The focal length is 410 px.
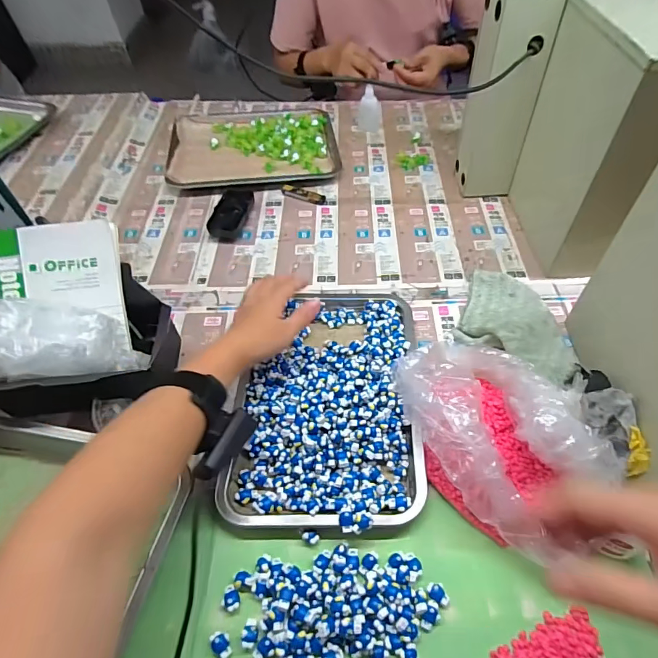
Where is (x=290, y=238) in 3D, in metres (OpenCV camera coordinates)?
(-0.057, -0.145, 0.702)

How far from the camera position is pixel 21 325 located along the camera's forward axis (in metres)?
0.439

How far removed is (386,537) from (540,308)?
1.181ft

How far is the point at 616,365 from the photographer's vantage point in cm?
41.8

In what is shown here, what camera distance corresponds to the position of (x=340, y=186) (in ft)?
2.596

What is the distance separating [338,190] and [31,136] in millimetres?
621

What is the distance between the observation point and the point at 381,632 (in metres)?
0.323

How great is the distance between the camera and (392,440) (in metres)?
0.433

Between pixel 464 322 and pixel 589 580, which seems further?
pixel 464 322

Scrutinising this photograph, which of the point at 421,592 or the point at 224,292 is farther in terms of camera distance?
the point at 224,292

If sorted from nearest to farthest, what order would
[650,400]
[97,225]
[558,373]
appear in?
[650,400] < [558,373] < [97,225]

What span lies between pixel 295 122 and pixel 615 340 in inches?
29.09

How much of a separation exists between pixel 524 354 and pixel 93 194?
0.762 m

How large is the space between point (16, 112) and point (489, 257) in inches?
38.44

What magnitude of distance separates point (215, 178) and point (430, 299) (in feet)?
1.560

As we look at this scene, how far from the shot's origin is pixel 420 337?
1.796 feet

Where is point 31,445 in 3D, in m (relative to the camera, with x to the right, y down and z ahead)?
(-0.306, 0.124, 0.456)

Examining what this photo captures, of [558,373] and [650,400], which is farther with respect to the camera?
[558,373]

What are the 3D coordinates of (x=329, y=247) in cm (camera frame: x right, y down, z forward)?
(0.6, -12.9, 68.3)

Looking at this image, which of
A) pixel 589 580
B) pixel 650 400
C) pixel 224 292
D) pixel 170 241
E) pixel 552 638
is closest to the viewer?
pixel 589 580

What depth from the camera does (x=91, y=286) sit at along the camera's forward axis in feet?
1.680

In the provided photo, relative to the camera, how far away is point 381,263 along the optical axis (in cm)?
64.9

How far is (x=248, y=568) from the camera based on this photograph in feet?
1.252
